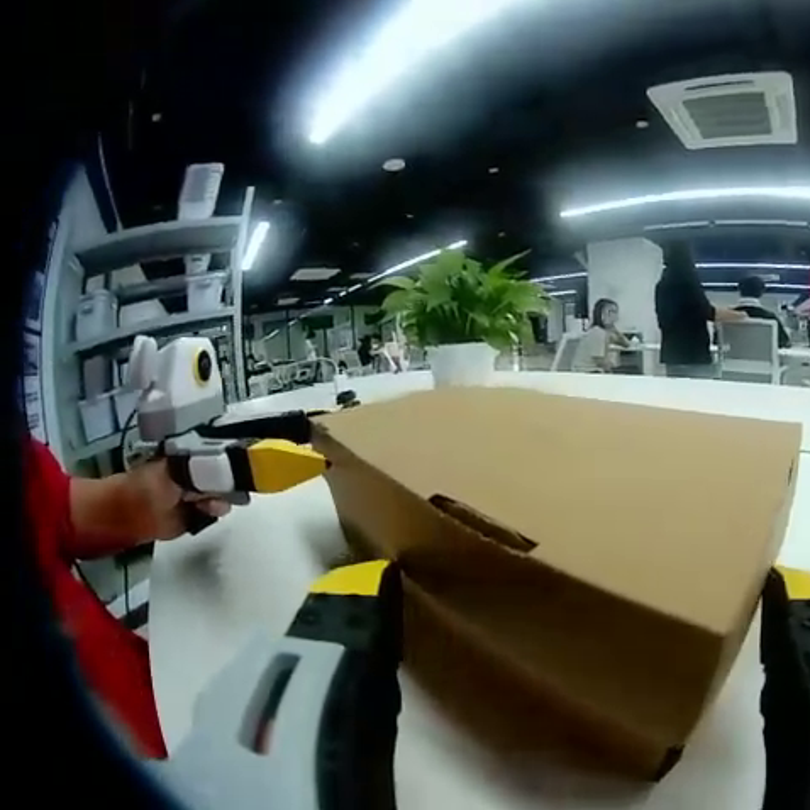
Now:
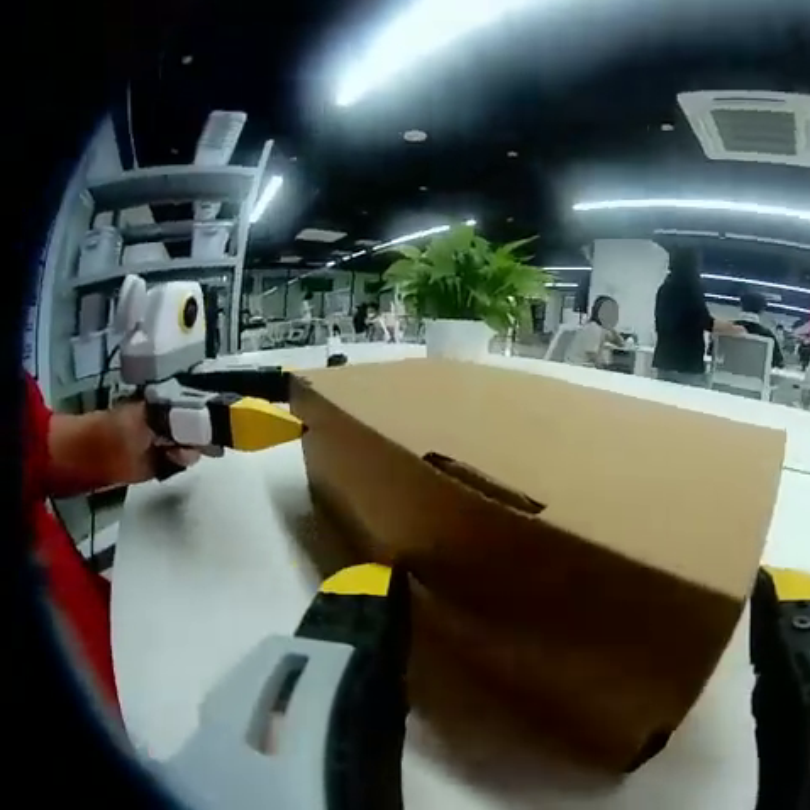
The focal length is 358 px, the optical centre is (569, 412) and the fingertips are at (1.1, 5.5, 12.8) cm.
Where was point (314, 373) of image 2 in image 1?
[328, 418]
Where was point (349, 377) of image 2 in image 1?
[360, 419]
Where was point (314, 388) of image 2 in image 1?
[330, 434]
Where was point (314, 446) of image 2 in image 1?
[338, 482]
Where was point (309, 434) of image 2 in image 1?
[332, 470]
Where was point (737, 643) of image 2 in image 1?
[749, 644]
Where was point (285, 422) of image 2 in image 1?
[307, 459]
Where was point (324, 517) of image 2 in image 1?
[357, 552]
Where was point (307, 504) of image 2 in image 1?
[341, 543]
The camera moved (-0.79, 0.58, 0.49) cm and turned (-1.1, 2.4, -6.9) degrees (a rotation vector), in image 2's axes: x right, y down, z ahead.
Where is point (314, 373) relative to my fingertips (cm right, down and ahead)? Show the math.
Match in image 1: (328, 418)
Lens distortion: too large to triangulate
Depth ≈ 19.3 cm
Right of the camera ≈ -17.0 cm
Down from the camera ≈ -2.6 cm
From the fingertips = (right, down, depth) − fingertips = (-17.0, -2.6, 19.3) − (1.1, 5.5, 12.8) = (-18.1, -8.1, 6.5) cm
Between the fingers? no
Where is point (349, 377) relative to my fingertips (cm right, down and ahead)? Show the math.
Match in image 1: (360, 419)
Lens distortion: too large to triangulate
Depth ≈ 18.2 cm
Right of the camera ≈ -13.0 cm
Down from the camera ≈ -2.1 cm
From the fingertips = (right, down, depth) − fingertips = (-13.0, -2.1, 18.2) − (1.1, 5.5, 12.8) = (-14.1, -7.6, 5.4) cm
Between the fingers? no
